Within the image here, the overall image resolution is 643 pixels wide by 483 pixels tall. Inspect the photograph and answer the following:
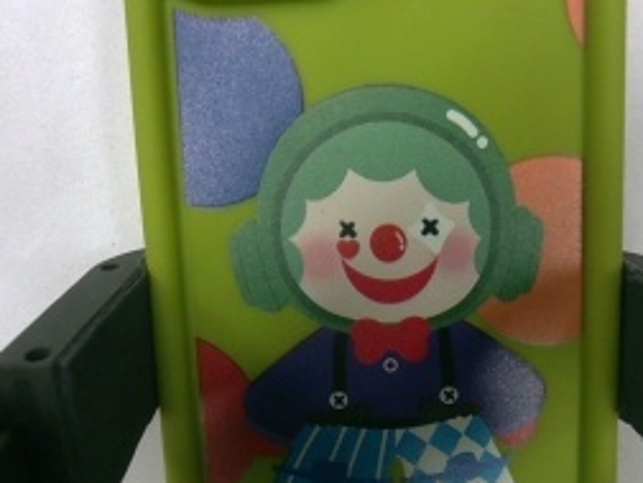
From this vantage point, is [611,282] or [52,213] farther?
[52,213]

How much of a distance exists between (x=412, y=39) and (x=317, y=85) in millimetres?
14

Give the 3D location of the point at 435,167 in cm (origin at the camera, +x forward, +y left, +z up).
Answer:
(7.4, -1.5, 1.0)

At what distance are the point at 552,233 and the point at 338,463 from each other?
4.5cm

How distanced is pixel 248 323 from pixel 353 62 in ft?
0.127

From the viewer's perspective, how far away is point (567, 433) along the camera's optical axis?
82 millimetres

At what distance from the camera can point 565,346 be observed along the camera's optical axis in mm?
79

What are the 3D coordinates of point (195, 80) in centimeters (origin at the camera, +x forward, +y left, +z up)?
(7.5, 1.7, 2.2)

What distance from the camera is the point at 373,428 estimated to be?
8.0 cm

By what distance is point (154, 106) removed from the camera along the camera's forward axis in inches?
2.93

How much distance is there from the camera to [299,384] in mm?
80

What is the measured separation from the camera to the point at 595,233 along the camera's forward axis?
2.97 inches

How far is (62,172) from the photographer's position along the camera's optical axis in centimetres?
9.9

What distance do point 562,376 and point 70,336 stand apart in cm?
6.6

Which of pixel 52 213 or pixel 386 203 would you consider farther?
pixel 52 213

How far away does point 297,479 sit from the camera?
0.081 m

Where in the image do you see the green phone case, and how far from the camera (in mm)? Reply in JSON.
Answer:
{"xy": [381, 254], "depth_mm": 76}

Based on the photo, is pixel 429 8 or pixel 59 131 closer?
pixel 429 8
